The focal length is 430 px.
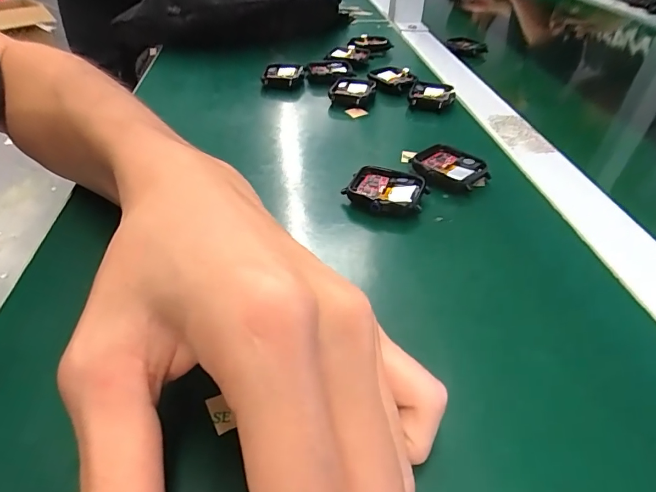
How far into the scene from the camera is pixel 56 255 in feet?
0.75

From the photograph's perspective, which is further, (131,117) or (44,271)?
(44,271)

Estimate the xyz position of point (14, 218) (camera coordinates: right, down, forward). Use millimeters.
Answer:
(-1157, -102, 1578)

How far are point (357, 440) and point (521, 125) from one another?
323 millimetres

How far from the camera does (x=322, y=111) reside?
37.7cm

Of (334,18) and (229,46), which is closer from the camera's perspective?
(229,46)

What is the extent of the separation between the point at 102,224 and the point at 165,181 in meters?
0.11

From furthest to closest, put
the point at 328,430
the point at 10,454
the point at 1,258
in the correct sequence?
the point at 1,258, the point at 10,454, the point at 328,430

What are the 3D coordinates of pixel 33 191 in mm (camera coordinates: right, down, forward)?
(-1129, -207, 1639)

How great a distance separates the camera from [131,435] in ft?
0.35

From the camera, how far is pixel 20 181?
1.63 meters

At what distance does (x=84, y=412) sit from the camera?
108mm

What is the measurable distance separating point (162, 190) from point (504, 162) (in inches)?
9.23

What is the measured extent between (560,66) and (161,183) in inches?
60.30

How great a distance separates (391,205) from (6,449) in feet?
0.66

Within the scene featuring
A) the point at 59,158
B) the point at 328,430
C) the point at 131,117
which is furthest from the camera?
the point at 59,158

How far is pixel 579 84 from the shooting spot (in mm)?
1392

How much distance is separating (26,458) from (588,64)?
1.60 meters

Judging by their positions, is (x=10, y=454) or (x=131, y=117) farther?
(x=131, y=117)

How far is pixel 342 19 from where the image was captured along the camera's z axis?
21.61 inches

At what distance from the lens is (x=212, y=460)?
147 millimetres

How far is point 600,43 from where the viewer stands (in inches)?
48.53

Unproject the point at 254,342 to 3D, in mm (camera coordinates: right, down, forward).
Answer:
(-16, 21, 92)
